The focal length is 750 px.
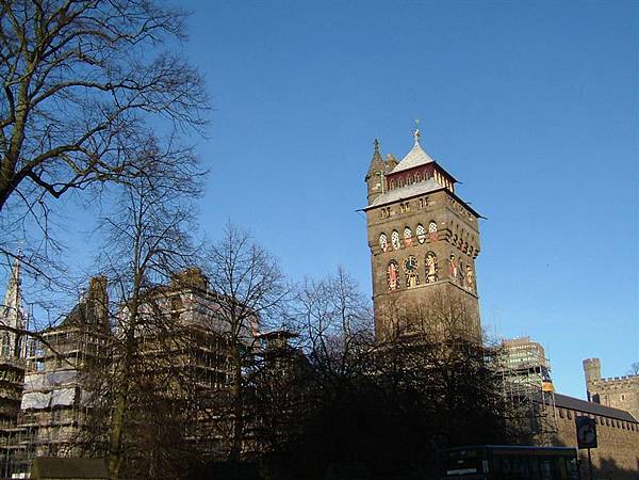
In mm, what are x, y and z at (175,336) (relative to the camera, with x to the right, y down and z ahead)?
(-3795, 2535, 19594)

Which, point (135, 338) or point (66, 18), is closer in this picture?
point (66, 18)

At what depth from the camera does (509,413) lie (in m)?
41.0

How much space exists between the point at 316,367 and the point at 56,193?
53.6ft

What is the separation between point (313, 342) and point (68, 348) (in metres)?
15.0

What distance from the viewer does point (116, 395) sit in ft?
66.1

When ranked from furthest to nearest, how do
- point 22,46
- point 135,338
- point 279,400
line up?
point 279,400 → point 135,338 → point 22,46

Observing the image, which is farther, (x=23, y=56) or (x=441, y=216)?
(x=441, y=216)

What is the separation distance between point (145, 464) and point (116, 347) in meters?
3.60

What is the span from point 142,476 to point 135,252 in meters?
6.34

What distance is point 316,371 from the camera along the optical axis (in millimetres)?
27688

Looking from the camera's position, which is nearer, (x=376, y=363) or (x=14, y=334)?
(x=14, y=334)

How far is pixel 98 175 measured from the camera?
42.5 ft

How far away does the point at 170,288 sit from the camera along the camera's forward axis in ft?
66.4

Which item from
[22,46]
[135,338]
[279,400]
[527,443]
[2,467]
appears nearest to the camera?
[22,46]

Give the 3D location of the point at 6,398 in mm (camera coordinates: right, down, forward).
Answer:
(-29972, 15165, 71438)

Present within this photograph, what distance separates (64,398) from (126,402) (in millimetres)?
42430

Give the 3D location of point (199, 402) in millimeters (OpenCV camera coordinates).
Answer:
(-3852, 5222, 23953)

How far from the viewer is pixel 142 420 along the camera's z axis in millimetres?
20594

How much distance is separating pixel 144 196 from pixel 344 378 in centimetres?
1542

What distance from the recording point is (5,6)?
1216 centimetres

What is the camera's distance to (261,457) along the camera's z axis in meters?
26.5

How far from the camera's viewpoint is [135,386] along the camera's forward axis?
20172 millimetres
